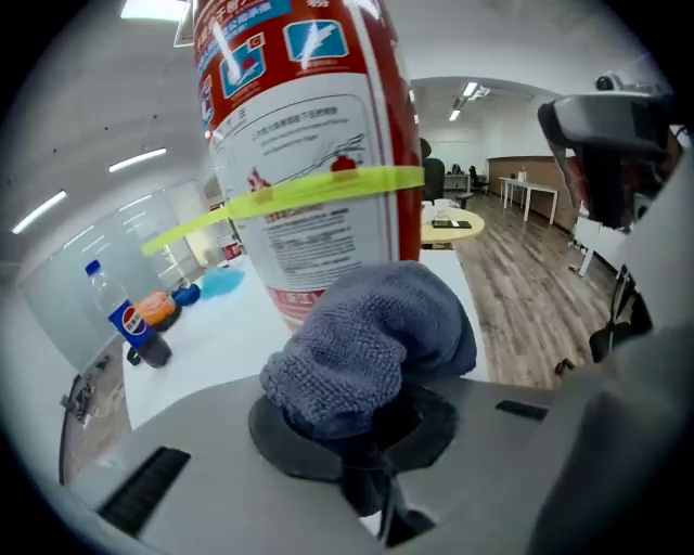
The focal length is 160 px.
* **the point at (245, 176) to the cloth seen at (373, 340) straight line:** 4 in
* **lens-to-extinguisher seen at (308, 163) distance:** 2 in
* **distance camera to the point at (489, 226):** 90 in
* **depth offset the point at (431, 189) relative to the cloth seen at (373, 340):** 39 in
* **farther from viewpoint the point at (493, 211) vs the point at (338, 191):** The point at (493, 211)
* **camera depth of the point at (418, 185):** 3 in
